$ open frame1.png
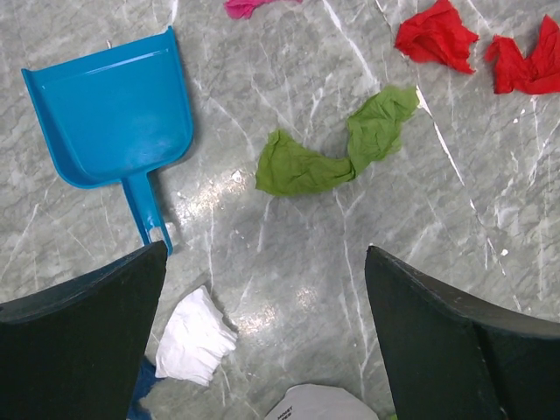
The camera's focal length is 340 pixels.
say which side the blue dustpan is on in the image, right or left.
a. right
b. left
b

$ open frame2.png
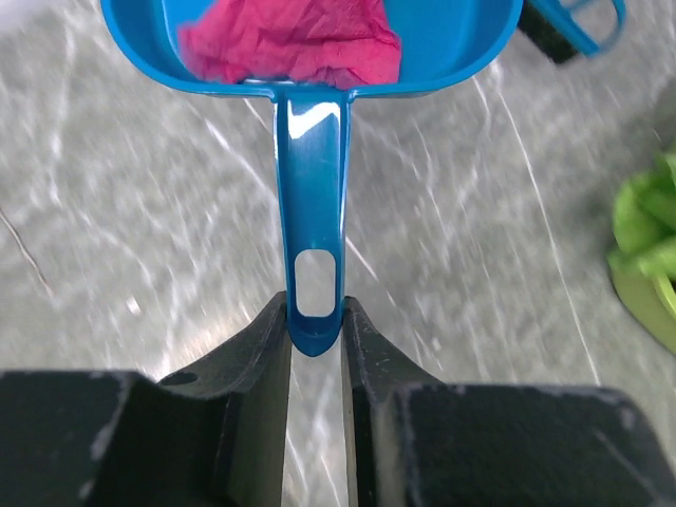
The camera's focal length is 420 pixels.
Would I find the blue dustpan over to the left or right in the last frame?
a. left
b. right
b

